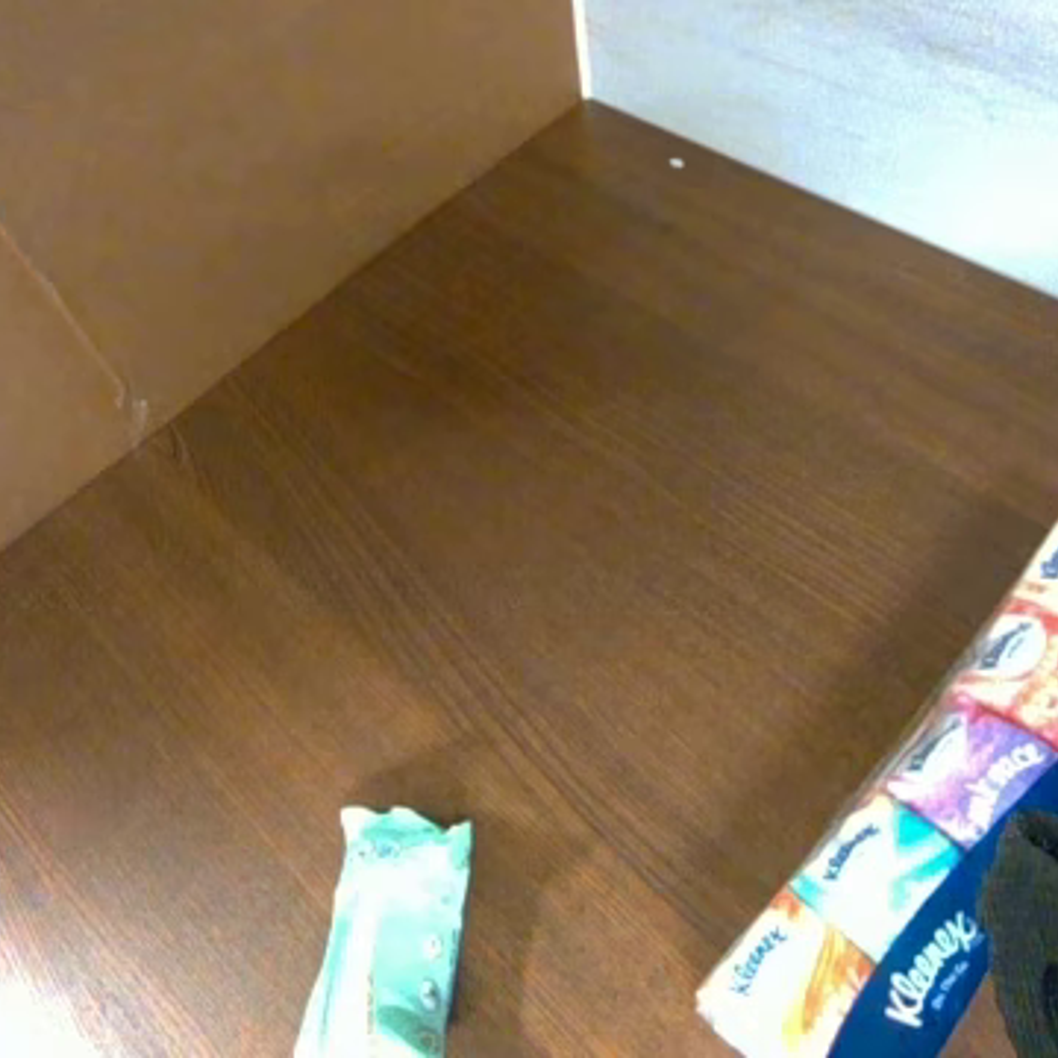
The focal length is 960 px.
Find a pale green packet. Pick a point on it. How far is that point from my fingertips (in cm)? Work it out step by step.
Where the fingertips would meet: at (515, 869), depth ≈ 9.5 cm
Pale green packet: at (389, 968), depth ≈ 38.2 cm
Ahead = object depth - fingertip depth = 38.2 - 9.5 = 28.7 cm
Right of the fingertips ≈ -5.4 cm
Down from the fingertips ≈ 14.2 cm
Distance = sqrt(ahead^2 + right^2 + down^2) = sqrt(28.7^2 + (-5.4)^2 + 14.2^2) = 32.5 cm
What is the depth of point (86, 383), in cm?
56.3
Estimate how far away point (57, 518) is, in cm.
59.1
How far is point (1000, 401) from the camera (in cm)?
52.9
